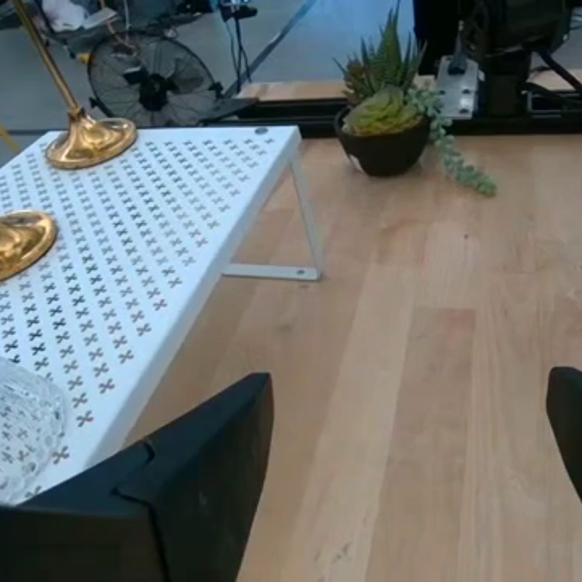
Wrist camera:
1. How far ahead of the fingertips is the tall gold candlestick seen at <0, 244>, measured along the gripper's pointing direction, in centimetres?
18cm
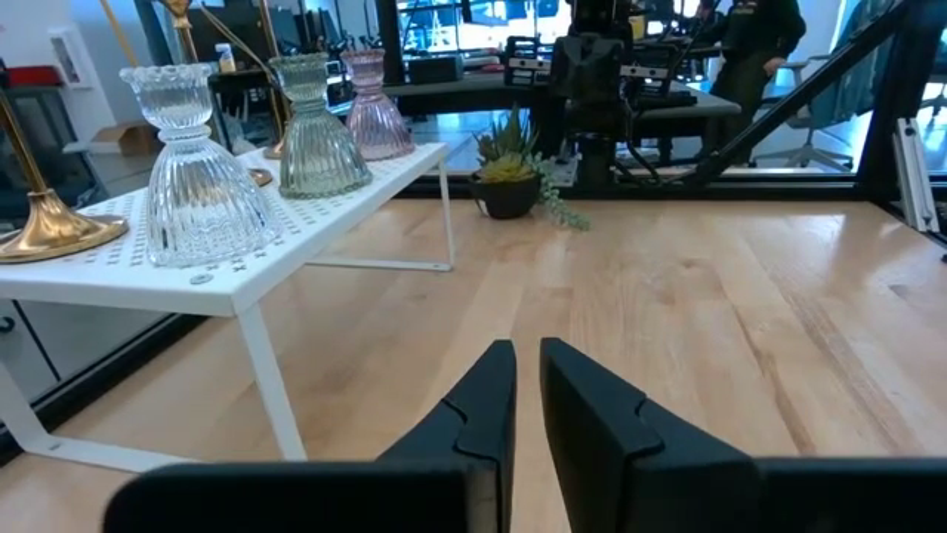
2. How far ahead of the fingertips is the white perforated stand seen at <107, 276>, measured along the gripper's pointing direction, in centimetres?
12cm
